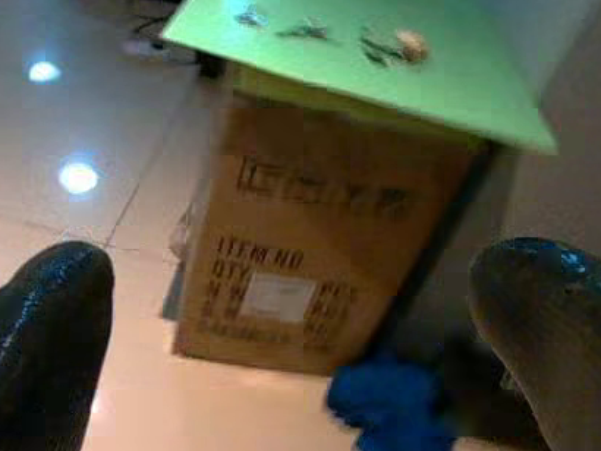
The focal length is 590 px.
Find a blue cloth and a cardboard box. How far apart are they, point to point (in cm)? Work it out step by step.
Blue cloth: at (384, 394), depth: about 93.6 cm
Cardboard box: at (320, 207), depth: about 78.7 cm
Offset across the image: about 31.7 cm
Depth offset = 93.6 - 78.7 = 14.9 cm
Distance = sqrt(offset across the image^2 + depth offset^2) = sqrt(31.7^2 + 14.9^2) = 35.0 cm
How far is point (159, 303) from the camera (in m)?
1.057
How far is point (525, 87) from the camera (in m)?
0.773
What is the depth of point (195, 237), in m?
0.862
